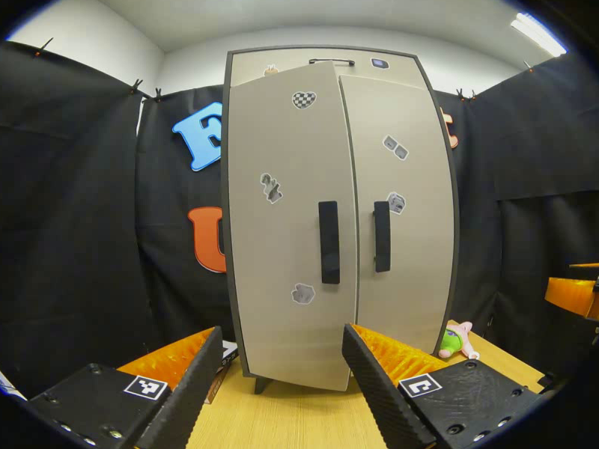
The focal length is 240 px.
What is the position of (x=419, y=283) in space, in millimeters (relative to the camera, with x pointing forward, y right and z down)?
(423, 241, 134)

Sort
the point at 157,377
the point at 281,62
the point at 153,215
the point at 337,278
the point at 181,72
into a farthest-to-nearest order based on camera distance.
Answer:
the point at 181,72, the point at 153,215, the point at 281,62, the point at 337,278, the point at 157,377

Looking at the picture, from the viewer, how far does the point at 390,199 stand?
0.397 m

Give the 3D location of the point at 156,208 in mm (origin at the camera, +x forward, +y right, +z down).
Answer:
(903, -615, -81)

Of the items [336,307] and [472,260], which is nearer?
[336,307]

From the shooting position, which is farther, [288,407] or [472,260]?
[472,260]

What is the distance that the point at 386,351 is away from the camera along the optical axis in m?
0.105

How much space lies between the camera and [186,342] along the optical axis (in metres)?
0.108

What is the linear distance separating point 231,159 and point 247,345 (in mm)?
431

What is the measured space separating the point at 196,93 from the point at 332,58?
79.9 cm

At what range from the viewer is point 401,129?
0.400m

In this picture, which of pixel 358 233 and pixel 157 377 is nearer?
pixel 157 377

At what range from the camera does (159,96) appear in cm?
90.7

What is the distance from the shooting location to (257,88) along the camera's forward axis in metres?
0.404

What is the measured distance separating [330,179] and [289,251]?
15.1cm

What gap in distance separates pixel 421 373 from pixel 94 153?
1082mm

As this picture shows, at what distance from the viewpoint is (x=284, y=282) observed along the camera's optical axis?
0.402m

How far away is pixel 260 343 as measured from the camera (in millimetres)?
426

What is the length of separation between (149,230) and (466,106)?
1726 millimetres

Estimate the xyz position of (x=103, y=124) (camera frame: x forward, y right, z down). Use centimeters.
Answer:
(65.1, -79.5, -47.3)

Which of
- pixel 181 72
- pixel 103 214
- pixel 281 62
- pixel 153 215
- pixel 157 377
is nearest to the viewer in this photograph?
pixel 157 377

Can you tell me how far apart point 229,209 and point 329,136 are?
233 mm

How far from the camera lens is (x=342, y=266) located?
372 millimetres
